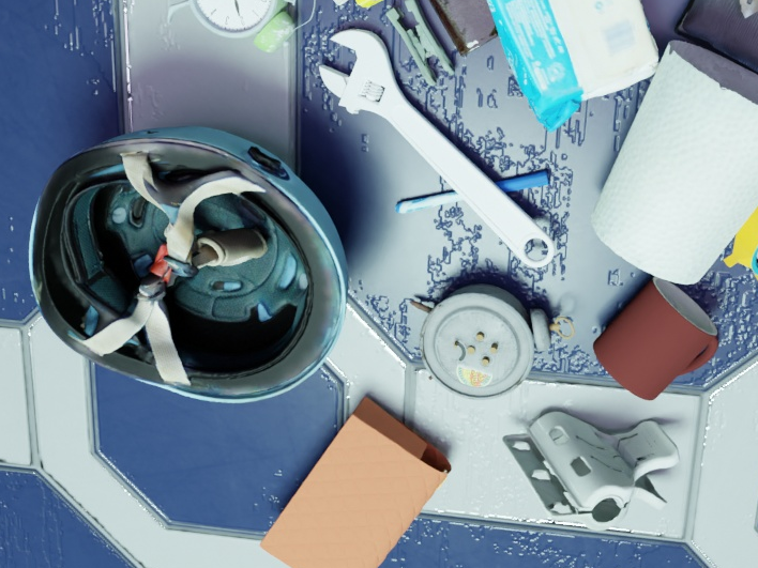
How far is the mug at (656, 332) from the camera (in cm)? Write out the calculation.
Edges: (696, 301), (618, 383)
Real span ≈ 10.0 cm
Span in the image = √((696 − 618)² + (383 − 301)²) = 113 px
Focal length ≈ 980 px
Depth = focal length × real span ÷ span in the image = 980 × 10.0 ÷ 113 = 86.7 cm
